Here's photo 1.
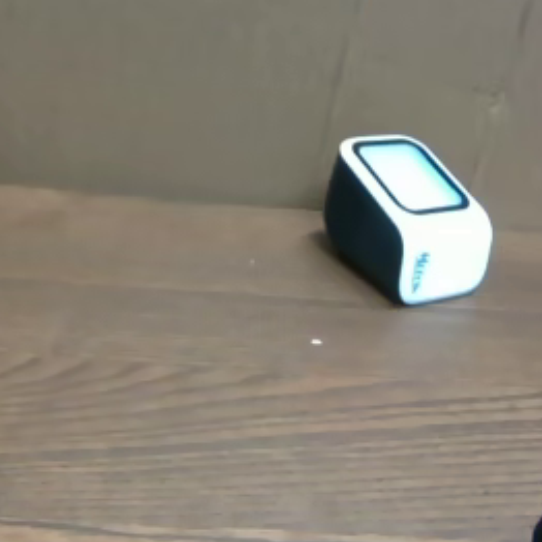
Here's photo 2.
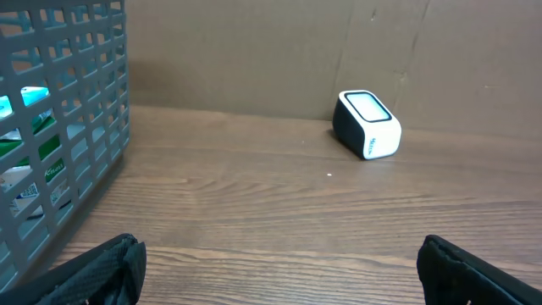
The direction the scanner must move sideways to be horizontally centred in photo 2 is left.
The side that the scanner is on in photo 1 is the right.
